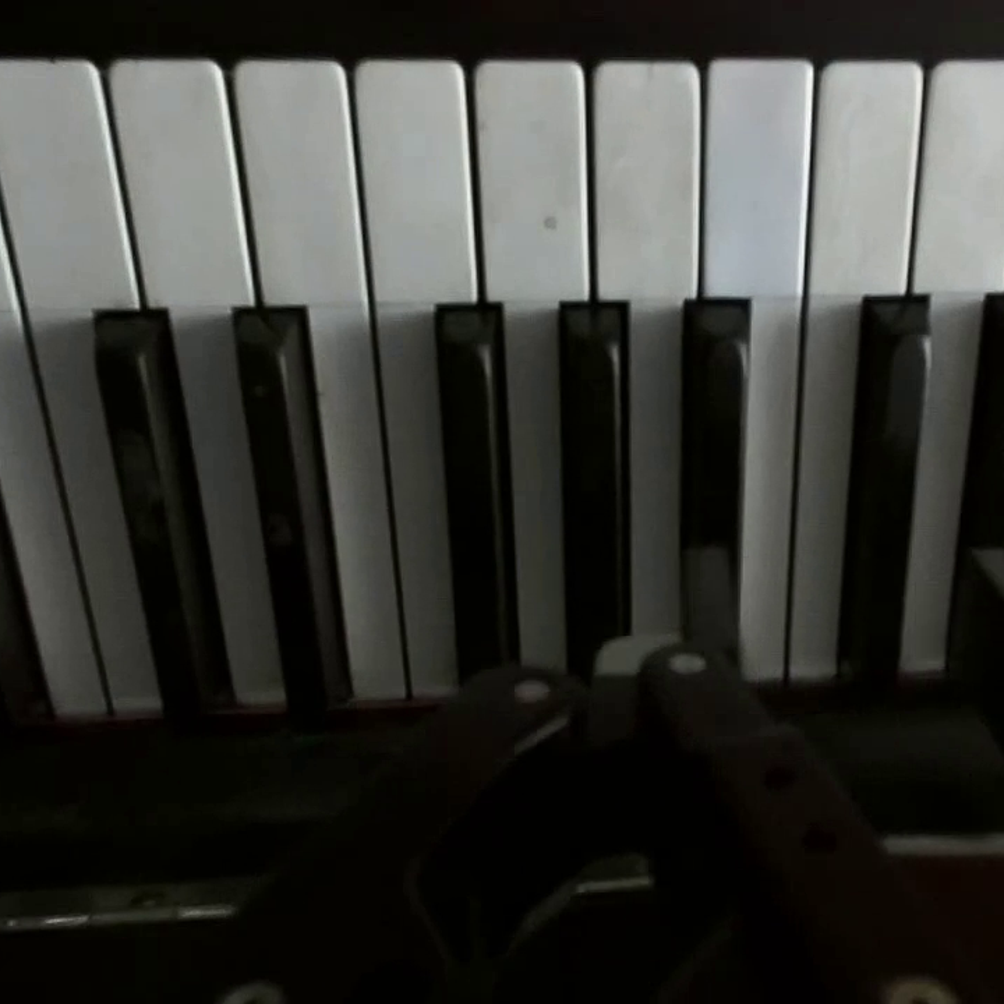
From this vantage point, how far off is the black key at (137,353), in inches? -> 8.2 inches
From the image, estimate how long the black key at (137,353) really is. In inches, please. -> 3.7 inches
